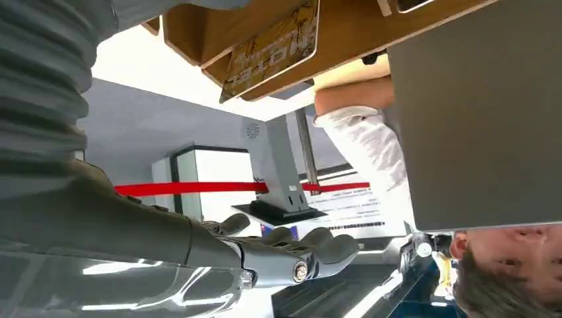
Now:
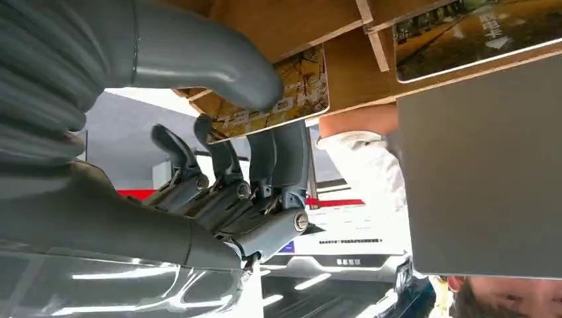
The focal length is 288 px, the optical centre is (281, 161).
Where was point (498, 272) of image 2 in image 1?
[497, 222]
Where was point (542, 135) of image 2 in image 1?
[536, 86]
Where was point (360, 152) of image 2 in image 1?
[357, 127]
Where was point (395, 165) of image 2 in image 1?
[393, 139]
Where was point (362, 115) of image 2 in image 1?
[358, 90]
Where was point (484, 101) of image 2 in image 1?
[477, 58]
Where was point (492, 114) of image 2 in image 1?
[486, 71]
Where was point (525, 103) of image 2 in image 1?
[519, 56]
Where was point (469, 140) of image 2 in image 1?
[464, 98]
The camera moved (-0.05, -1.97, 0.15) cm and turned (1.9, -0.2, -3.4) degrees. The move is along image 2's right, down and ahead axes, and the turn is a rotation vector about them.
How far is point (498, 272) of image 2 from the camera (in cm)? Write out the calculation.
Same point in image 1: (497, 222)
Lens distortion: small
Without the rotation = (497, 222) rotated by (-1.9, 0.2, 3.4) degrees = (496, 245)
Disparity in y = 245 − 272 = -27 px
Pixels from centre = 245 − 161 = 84 px
Depth = (focal length × move down − pixels from centre × move ahead) ÷ disparity = (288 × (-1.97) − 84 × 0.15) ÷ (-27) = (-567.36 − 12.6) ÷ (-27) = -579.96 ÷ (-27) = 21.5 cm
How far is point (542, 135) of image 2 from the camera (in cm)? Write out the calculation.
Same point in image 1: (536, 86)
Lens distortion: small
Without the rotation = (536, 86) rotated by (-1.9, 0.2, 3.4) degrees = (540, 111)
Disparity in y = 111 − 135 = -24 px
Pixels from centre = 111 − 161 = -50 px
Depth = (focal length × move down − pixels from centre × move ahead) ÷ disparity = (288 × (-1.97) − (-50) × 0.15) ÷ (-24) = (-567.36 − (-7.5)) ÷ (-24) = -559.86 ÷ (-24) = 23.3 cm
